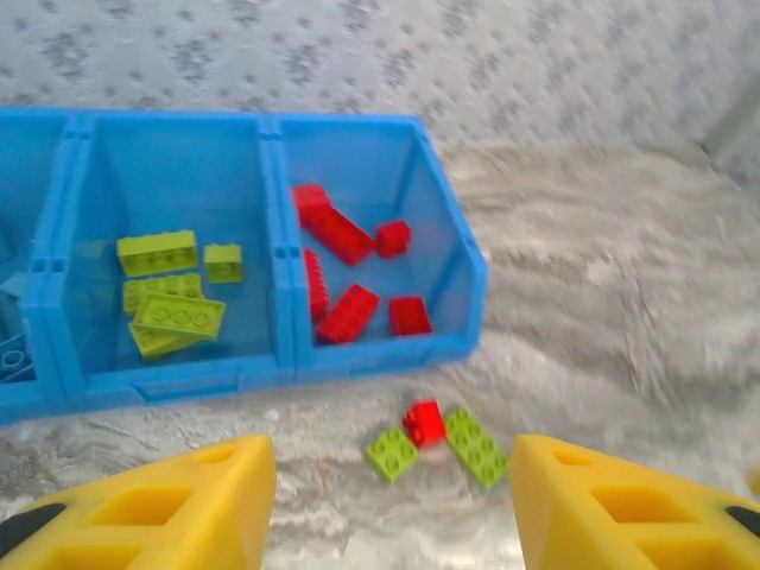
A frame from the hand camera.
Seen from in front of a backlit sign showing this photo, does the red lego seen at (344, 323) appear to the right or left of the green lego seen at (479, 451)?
left
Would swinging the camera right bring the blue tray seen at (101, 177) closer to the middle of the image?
no
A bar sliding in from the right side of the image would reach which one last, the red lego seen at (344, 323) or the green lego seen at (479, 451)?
the red lego
